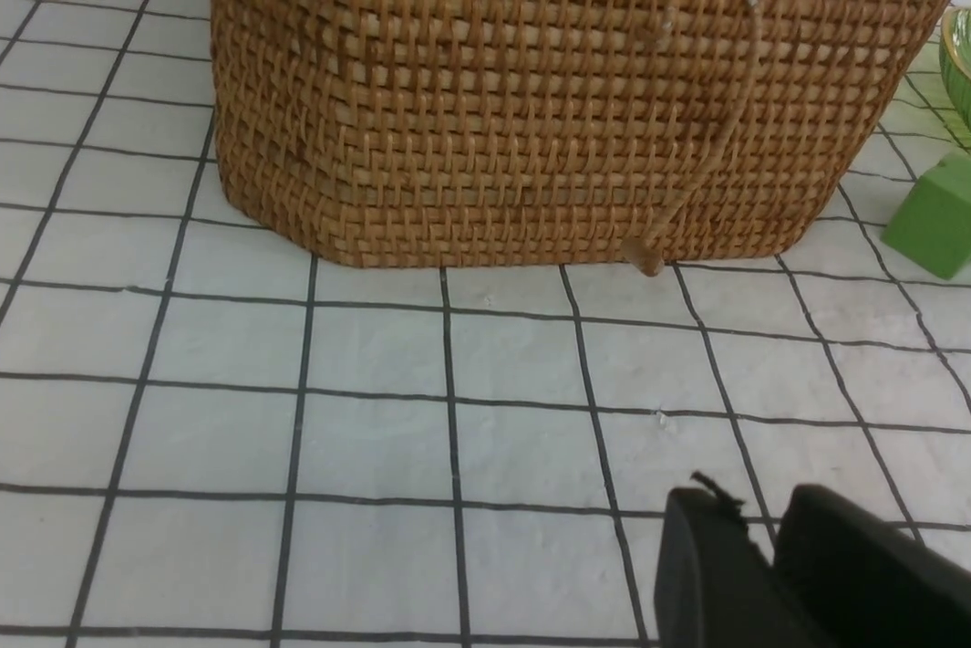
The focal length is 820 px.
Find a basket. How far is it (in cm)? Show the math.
Location: (538, 138)
Opposite edges: (215, 136), (867, 136)
Size in the image = 867 - 215 = 652 px
Actual size ≈ 24.6 cm
Depth = focal length × actual size / size in the image = 820 × 24.6 / 652 = 30.9 cm
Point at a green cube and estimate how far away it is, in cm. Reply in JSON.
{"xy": [947, 214], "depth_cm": 34.7}
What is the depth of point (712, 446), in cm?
27.4
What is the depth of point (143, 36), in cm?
40.3
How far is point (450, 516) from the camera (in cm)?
24.2
